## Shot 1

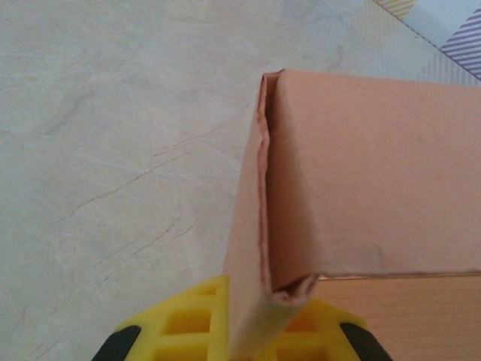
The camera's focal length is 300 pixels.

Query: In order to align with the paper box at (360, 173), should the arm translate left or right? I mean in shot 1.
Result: Should be right.
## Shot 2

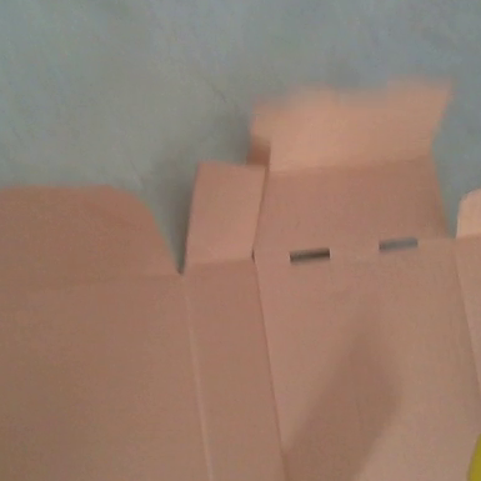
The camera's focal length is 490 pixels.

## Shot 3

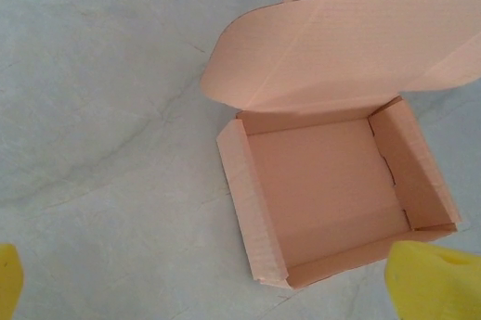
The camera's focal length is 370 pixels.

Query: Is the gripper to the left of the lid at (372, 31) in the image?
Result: Yes.
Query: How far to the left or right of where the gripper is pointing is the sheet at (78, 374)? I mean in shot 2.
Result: Looks like 5.7cm to the left.
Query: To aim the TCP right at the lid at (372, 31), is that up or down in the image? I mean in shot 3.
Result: That's a move up.
